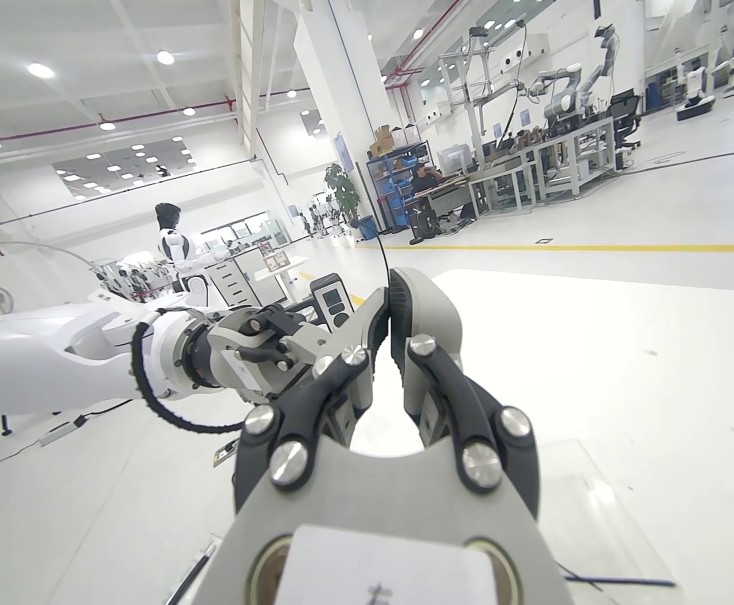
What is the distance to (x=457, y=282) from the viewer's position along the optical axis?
0.696 meters

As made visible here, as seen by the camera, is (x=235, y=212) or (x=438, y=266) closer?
(x=438, y=266)

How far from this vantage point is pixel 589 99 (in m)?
3.323

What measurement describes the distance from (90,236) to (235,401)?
6366 mm

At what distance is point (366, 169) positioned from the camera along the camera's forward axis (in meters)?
4.541

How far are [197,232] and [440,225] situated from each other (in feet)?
18.353

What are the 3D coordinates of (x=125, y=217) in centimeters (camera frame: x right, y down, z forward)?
(-567.1, -140.0, 550.6)

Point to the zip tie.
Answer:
(387, 266)

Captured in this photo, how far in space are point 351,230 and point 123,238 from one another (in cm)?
489.1

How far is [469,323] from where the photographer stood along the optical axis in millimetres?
511

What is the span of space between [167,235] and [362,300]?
188.9 centimetres

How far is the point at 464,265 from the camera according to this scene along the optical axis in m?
2.661

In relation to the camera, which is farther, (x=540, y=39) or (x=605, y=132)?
(x=540, y=39)

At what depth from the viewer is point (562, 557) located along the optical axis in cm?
19.4

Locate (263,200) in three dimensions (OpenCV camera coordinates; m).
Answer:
(-3.229, -2.134, 6.556)

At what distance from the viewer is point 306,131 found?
631.1 centimetres

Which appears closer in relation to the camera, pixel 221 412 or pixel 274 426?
pixel 274 426

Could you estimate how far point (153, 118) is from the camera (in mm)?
5519
